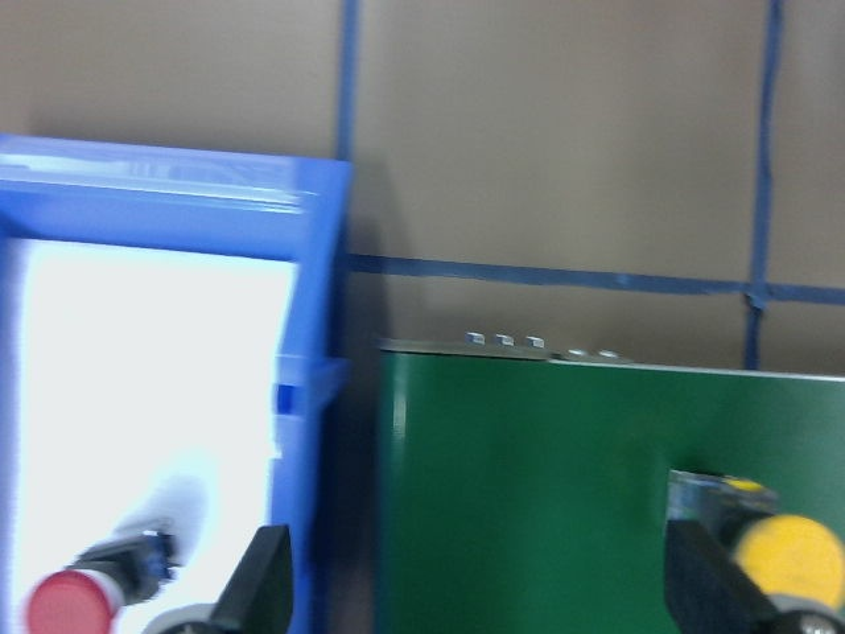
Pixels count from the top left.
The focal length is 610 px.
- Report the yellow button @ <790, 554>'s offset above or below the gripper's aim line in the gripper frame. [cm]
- It's 4 cm down in the gripper's frame.
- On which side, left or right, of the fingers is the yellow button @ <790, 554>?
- Right, I think.
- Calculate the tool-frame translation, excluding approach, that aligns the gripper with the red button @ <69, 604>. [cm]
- Shift 16 cm left and 7 cm down.
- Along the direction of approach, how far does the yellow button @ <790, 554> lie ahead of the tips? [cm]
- Close to 7 cm.
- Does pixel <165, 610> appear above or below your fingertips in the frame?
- In the frame, pixel <165, 610> is below the fingertips.
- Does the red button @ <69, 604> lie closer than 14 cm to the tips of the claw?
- No.
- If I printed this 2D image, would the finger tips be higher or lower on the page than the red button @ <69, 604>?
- In the 2D image, the finger tips appear higher than the red button @ <69, 604>.
